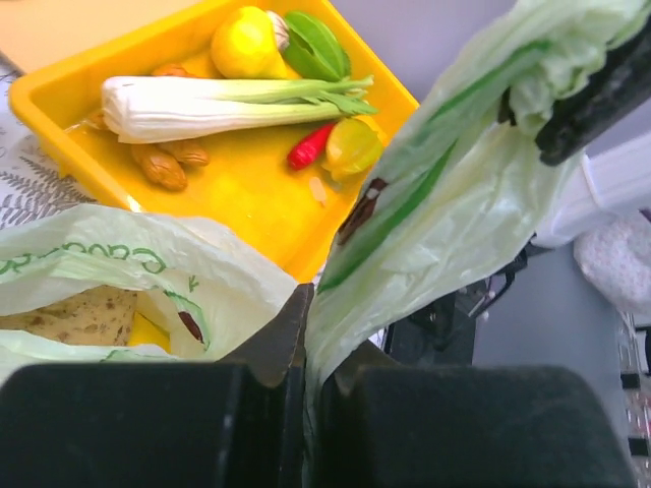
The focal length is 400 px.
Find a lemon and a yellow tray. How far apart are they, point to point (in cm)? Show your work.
Lemon: at (245, 51), depth ≈ 38.5 cm
Yellow tray: at (247, 190), depth ≈ 40.1 cm
Difference across the image ≈ 13.4 cm
Depth difference = 40.1 - 38.5 = 1.6 cm
Distance = √(difference across the image² + depth difference²) = √(13.4² + 1.6²) = 13.5 cm
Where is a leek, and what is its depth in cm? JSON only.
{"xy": [148, 109], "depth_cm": 29.7}
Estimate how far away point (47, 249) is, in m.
0.17
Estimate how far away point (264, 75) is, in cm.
41.5
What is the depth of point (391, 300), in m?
0.07
